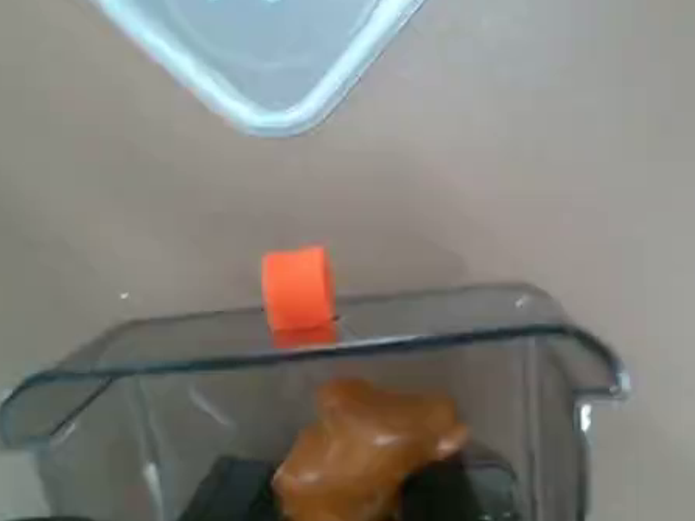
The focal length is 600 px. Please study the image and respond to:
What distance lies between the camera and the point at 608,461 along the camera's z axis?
0.270m

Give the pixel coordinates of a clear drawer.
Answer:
(560, 342)

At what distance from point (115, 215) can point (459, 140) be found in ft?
0.492

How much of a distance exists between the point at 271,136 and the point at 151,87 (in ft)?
0.171

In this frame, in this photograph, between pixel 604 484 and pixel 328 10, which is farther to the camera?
pixel 604 484

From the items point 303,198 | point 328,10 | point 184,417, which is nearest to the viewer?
point 328,10

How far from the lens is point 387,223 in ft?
0.834

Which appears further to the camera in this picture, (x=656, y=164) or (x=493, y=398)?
(x=493, y=398)

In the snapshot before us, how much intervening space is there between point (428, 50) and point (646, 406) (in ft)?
0.598

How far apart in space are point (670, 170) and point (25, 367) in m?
0.301

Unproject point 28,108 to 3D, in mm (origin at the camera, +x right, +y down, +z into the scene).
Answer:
(-132, -63, 258)

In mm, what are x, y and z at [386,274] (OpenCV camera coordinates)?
(17, 6, 260)

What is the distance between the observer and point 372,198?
25.2 centimetres

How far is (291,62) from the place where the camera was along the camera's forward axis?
0.241 m

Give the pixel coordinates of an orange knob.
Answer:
(297,290)

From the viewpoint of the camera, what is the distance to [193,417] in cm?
29.2

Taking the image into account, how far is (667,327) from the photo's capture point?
0.826ft

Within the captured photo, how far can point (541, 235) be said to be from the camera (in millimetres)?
248

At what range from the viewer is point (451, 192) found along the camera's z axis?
248mm
